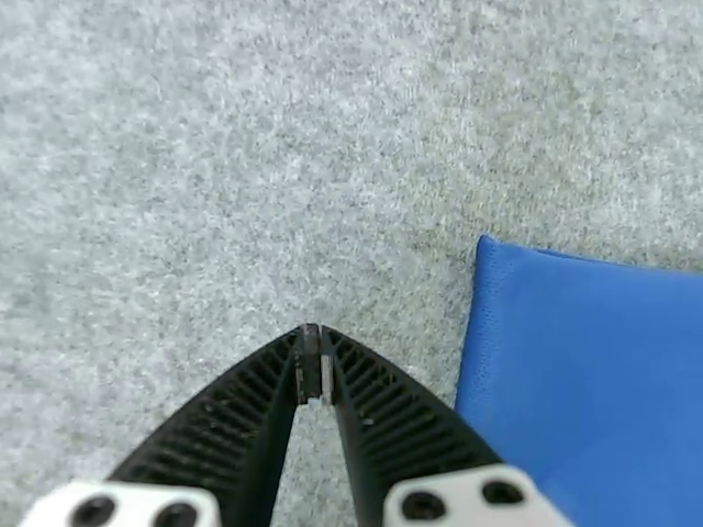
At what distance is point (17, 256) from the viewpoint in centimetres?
13.5

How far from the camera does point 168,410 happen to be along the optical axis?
142mm

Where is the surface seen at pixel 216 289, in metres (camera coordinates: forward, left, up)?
(0.145, 0.035, -0.009)

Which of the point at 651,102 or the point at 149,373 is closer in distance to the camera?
the point at 149,373

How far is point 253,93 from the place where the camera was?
148mm

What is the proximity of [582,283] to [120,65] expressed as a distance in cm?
15.5

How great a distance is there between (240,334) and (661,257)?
0.149 m

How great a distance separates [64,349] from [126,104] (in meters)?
0.070

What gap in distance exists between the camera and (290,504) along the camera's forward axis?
14.8 cm

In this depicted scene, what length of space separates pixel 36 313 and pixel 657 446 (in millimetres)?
195

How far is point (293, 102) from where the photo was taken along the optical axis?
150mm

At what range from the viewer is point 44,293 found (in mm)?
136

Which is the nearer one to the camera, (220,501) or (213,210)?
(220,501)

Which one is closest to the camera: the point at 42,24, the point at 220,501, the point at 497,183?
the point at 220,501

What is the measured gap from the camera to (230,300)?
0.146m

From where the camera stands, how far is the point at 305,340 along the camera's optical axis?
122 mm

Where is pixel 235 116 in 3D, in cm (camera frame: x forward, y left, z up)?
(14.7, 3.0, 4.1)

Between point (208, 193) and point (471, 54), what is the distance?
0.096m

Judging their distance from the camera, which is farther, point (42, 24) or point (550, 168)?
point (550, 168)

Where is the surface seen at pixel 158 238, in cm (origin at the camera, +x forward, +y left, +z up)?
(14.2, 5.1, 0.5)

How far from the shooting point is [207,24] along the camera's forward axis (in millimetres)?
146

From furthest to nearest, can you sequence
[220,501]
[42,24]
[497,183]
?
[497,183]
[42,24]
[220,501]

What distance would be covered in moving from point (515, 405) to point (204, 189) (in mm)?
118
